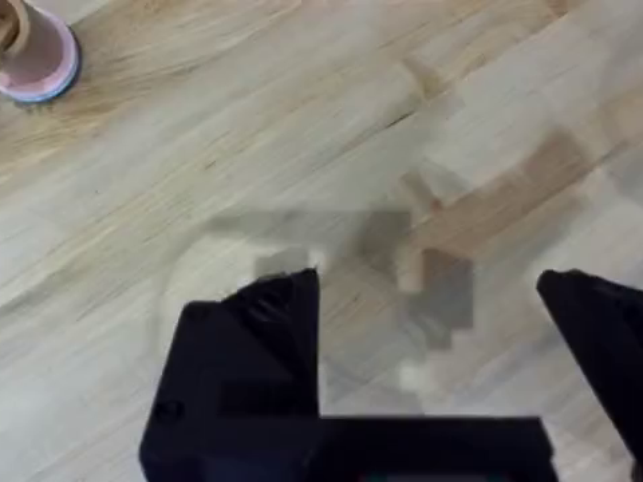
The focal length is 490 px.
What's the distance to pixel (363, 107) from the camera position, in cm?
About 44.8cm
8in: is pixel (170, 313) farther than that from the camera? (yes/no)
Yes
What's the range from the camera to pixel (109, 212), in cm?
About 43.0cm
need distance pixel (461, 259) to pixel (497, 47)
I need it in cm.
About 20.1cm
